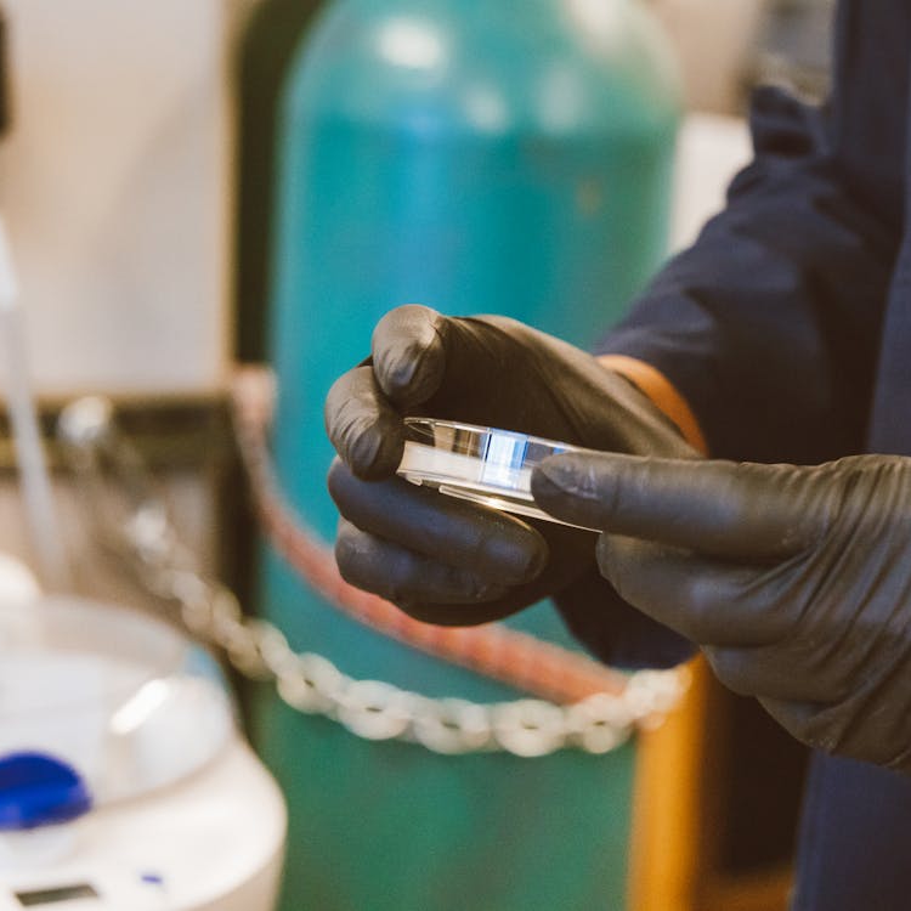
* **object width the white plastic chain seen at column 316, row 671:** 32 mm
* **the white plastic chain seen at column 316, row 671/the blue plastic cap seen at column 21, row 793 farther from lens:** the white plastic chain
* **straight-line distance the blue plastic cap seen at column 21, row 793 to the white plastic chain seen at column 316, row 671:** 419 mm
